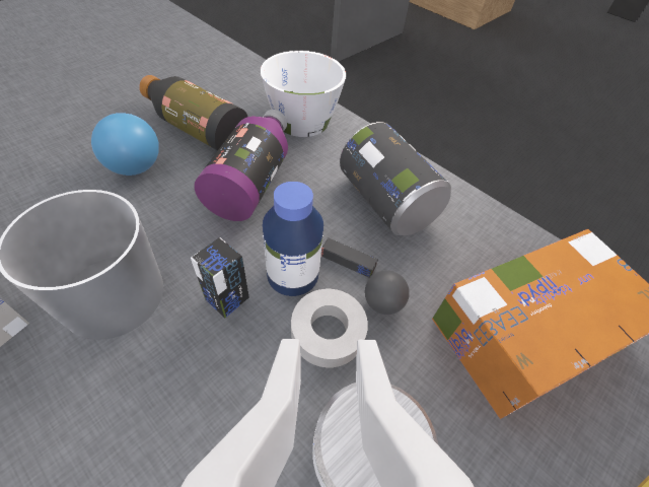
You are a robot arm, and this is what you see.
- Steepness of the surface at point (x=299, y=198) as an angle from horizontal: 0°
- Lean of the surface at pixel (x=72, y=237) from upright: 3°
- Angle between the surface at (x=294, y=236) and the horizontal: 60°
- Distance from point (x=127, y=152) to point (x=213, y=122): 97 mm
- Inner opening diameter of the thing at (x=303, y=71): 99 mm
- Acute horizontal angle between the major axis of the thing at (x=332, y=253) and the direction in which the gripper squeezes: 26°
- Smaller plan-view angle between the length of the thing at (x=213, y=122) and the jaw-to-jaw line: 35°
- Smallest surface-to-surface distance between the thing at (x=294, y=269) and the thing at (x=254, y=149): 45 mm
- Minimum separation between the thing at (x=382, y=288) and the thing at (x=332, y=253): 10 mm
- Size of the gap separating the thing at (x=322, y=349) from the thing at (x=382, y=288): 8 mm
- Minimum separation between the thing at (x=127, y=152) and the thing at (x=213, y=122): 35 mm
